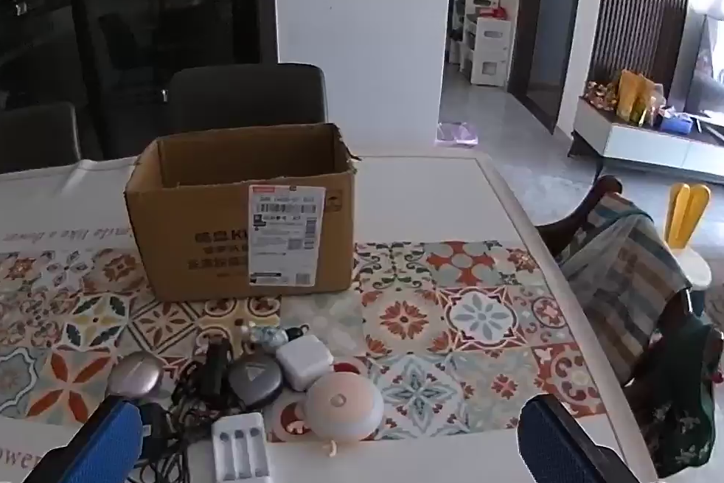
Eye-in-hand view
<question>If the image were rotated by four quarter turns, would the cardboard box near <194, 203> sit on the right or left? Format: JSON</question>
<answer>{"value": "left"}</answer>
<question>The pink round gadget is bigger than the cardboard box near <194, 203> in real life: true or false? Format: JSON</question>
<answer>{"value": "false"}</answer>
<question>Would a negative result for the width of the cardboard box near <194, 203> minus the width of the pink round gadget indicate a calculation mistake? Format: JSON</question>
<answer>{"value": "yes"}</answer>
